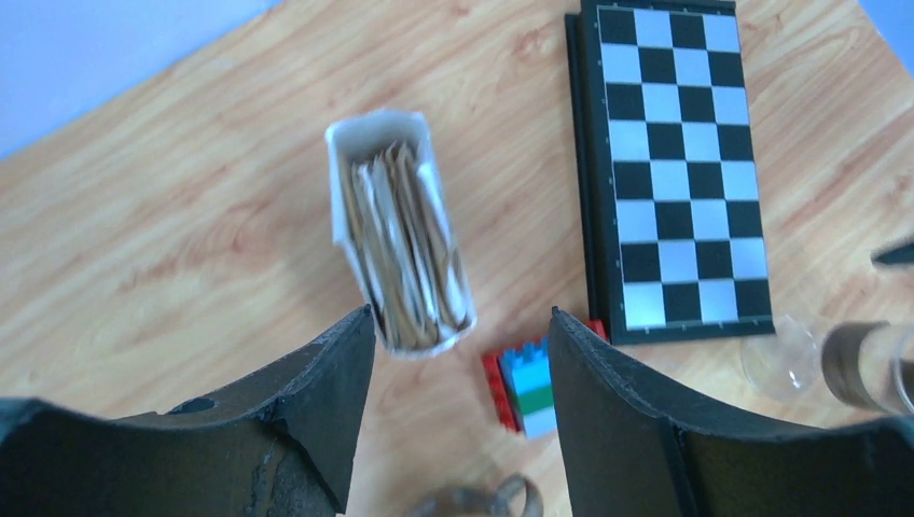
Hey, is the chessboard at <667, 182> within 8.4 in of your fingertips right now?
No

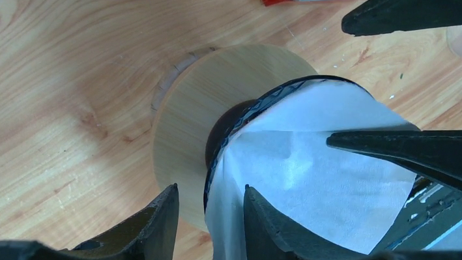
Hey, is the round pale wooden collar at <242, 70> within 6 in of your fingertips right now?
Yes

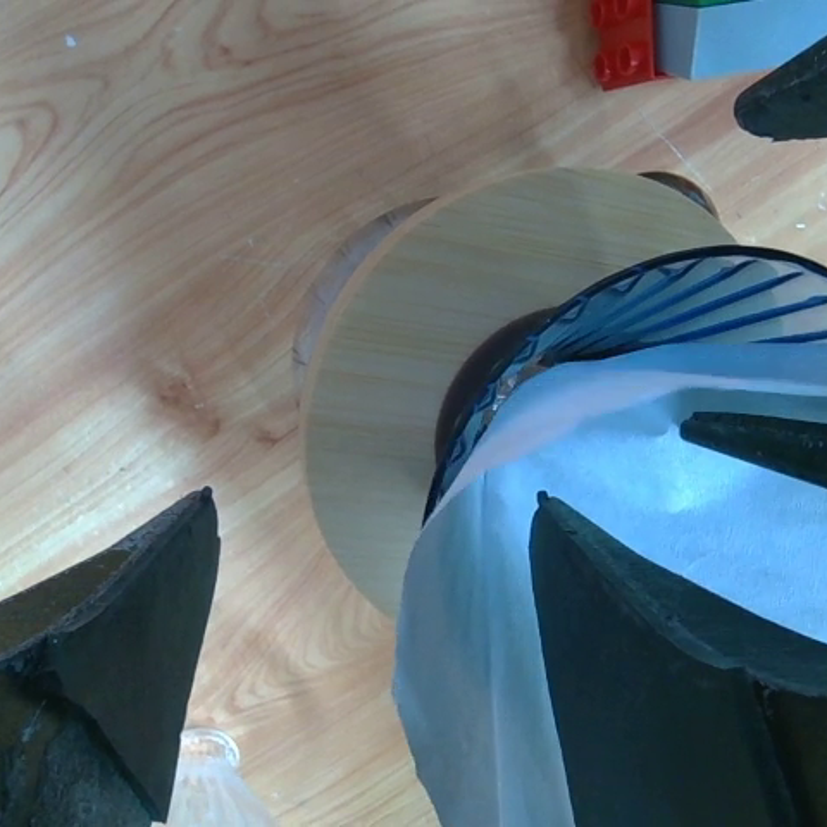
Hey, is the round pale wooden collar at <510, 242> within 1 in of your fingertips right now?
No

